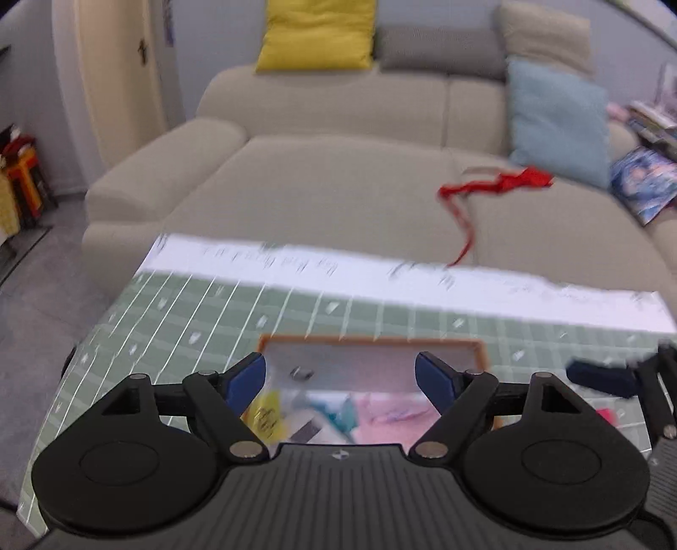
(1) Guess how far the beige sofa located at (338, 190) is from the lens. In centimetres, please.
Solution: 70.5 cm
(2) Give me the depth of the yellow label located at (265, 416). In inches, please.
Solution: 9.6 in
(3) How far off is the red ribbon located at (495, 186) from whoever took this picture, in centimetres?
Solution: 68.2 cm
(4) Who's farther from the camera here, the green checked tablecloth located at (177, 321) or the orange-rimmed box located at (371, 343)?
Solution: The green checked tablecloth
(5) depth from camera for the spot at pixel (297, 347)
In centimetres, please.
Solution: 28.8 cm
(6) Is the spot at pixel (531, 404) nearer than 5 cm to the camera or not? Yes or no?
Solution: No
